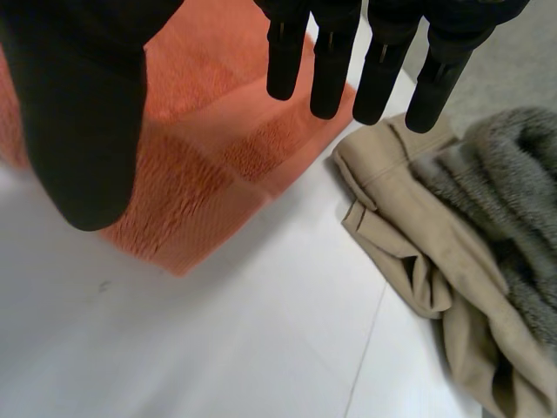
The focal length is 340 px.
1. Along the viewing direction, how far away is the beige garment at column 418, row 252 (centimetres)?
about 23.7cm
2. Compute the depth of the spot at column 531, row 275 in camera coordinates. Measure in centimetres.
about 23.3cm
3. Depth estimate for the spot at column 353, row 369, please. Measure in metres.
about 0.200m
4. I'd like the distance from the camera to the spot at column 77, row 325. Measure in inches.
about 4.9in
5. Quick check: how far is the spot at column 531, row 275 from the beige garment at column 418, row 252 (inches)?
about 3.1in
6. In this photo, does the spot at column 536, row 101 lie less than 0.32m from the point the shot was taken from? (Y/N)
N
